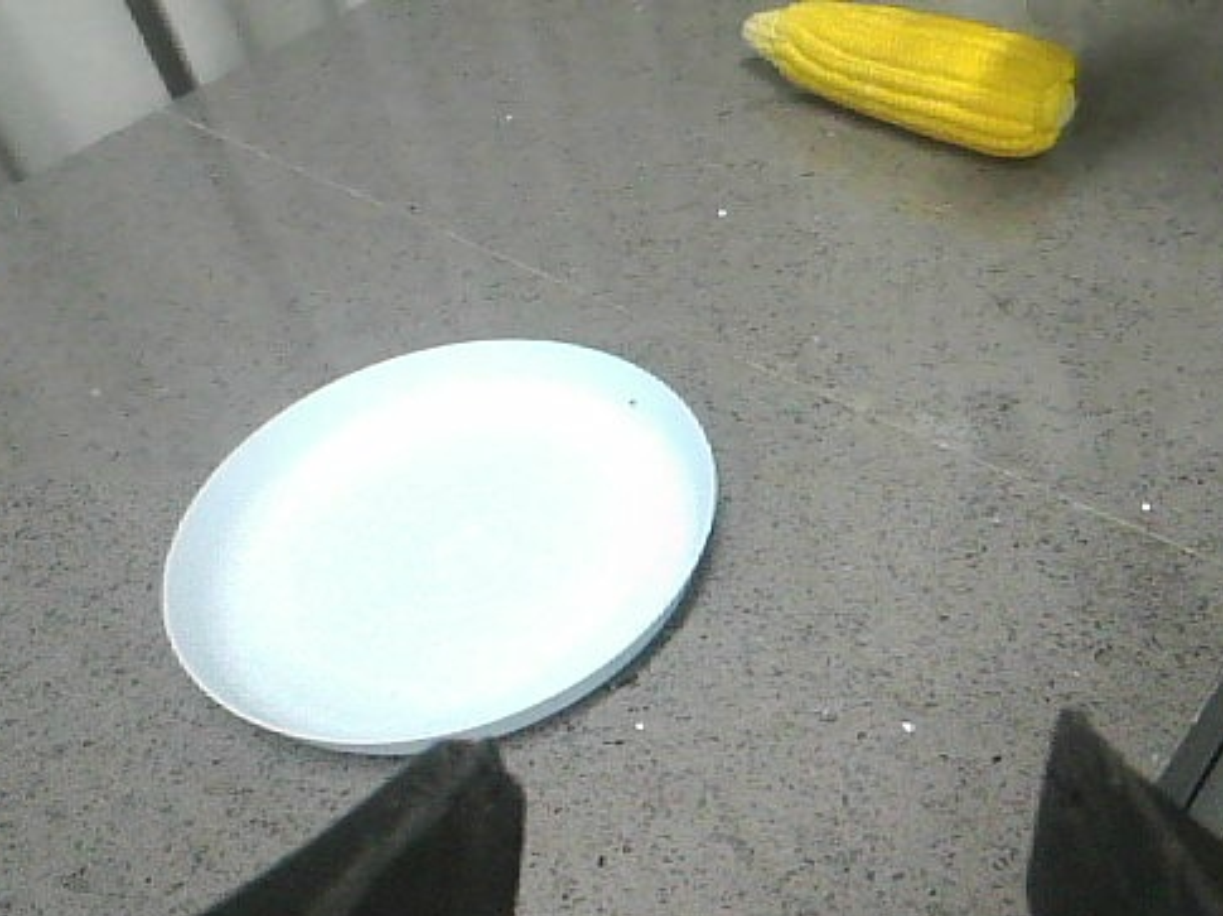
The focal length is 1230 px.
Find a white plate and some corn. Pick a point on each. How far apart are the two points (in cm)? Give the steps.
White plate: at (457, 536), depth ≈ 43.4 cm
Corn: at (962, 82), depth ≈ 54.6 cm
Gap across the image ≈ 27.8 cm
Depth gap = 54.6 - 43.4 = 11.2 cm
Total distance = √(gap across the image² + depth gap²) = √(27.8² + 11.2²) = 30.0 cm
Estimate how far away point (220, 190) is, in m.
0.62
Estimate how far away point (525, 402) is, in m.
0.47
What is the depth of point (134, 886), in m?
0.35
